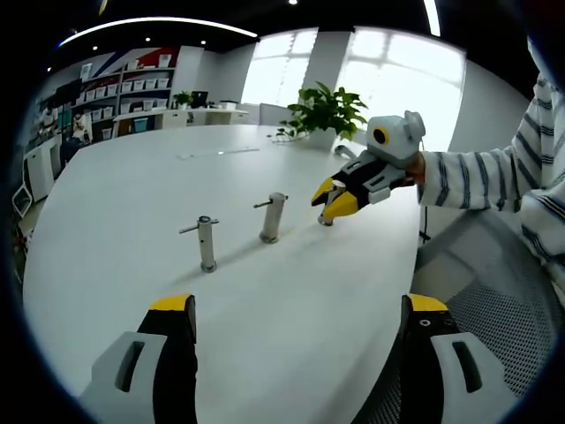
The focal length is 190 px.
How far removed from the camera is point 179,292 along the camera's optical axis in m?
0.147

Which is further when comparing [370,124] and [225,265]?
[370,124]

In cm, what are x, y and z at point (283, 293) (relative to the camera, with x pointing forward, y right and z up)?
(18.3, -1.2, -8.0)

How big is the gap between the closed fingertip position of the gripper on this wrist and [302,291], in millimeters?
77

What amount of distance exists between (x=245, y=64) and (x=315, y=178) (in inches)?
183.53

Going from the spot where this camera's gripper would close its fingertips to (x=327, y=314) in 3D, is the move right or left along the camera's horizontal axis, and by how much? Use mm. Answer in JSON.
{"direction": "right", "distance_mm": 29}

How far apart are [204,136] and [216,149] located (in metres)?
0.235

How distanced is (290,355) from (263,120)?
5.822ft

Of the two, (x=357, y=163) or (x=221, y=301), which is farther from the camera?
(x=357, y=163)

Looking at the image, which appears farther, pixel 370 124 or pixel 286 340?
pixel 370 124

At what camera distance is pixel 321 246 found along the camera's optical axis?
0.861ft

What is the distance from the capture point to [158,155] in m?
0.419

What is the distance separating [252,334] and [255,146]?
66.7 cm

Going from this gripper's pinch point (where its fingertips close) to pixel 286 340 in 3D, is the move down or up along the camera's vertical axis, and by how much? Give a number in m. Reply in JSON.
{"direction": "down", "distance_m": 0.050}

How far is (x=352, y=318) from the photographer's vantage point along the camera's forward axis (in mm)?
171

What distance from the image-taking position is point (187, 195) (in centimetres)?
28.8

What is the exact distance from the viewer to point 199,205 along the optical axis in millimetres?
274

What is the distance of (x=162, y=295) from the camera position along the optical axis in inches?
5.38

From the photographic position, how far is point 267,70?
3008mm

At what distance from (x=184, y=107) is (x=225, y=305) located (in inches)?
135.89

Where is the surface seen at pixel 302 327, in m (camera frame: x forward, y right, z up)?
(0.154, 0.007, -0.104)

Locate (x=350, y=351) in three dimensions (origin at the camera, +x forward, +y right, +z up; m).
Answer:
(0.138, 0.052, -0.127)

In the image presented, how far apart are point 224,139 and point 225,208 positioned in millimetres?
538

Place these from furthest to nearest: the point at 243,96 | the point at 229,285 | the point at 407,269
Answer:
1. the point at 243,96
2. the point at 407,269
3. the point at 229,285

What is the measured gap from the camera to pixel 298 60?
2.529 m

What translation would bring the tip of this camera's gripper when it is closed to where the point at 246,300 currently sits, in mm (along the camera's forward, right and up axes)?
(49, -51, -23)

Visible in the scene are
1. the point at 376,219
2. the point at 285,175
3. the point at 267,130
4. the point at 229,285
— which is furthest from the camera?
the point at 267,130
